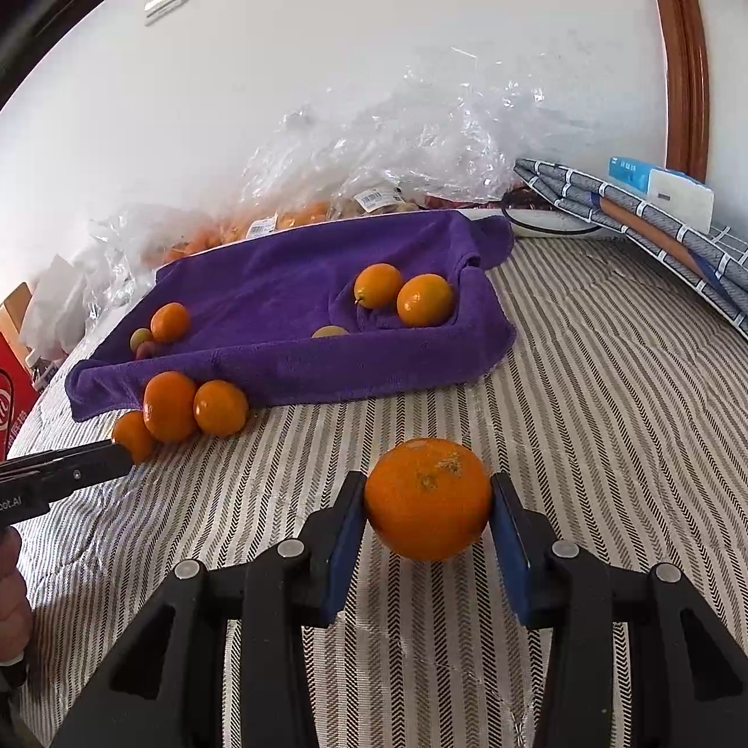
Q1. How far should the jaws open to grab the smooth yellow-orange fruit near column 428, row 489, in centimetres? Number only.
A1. 4.0

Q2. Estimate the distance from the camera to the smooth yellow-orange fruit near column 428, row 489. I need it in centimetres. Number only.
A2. 10.2

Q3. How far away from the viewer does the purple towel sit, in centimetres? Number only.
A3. 28.5

